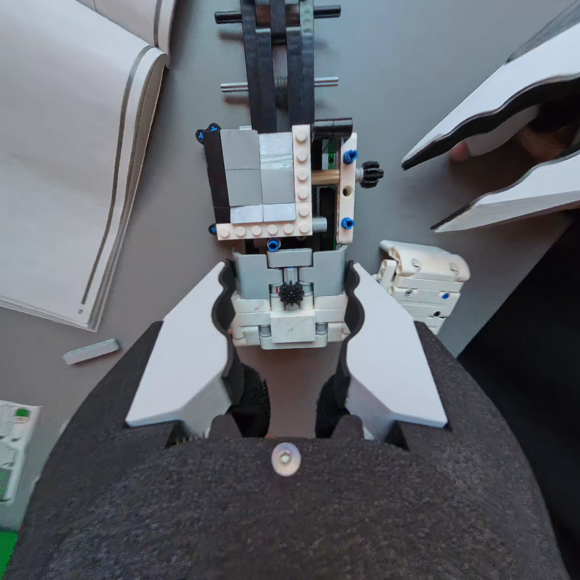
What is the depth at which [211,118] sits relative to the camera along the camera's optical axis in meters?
0.16

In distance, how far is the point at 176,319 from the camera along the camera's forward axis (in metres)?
0.09

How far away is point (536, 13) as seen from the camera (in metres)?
0.16

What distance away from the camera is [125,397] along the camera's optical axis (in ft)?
0.21

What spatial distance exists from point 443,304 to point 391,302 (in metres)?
0.12

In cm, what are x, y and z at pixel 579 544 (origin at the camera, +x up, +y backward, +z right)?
(-19.3, -18.5, 22.0)

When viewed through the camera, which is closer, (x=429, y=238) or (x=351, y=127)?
(x=351, y=127)

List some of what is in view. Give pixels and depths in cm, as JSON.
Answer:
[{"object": "small black gear", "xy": [288, 293], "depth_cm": 13.2}, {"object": "thin grey plate", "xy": [91, 351], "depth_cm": 18.6}, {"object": "white beam bearing blue pins", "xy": [349, 156], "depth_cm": 12.0}, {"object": "grey bench", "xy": [408, 62], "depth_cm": 16.2}, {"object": "white sub-assembly", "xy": [420, 288], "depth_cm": 17.7}, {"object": "lego model", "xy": [282, 194], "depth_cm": 11.9}]

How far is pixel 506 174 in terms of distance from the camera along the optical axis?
198mm

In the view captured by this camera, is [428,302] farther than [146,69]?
Yes

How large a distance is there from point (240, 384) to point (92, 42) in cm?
18.4

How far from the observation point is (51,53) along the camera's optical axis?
0.12 metres

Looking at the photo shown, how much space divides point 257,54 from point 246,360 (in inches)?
8.24

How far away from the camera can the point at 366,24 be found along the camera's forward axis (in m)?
0.15

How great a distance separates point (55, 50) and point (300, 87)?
12.4 centimetres

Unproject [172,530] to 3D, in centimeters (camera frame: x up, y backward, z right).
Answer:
(-4.0, -4.1, -2.0)

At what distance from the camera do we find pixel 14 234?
6.19 inches

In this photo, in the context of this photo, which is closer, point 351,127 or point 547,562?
point 547,562
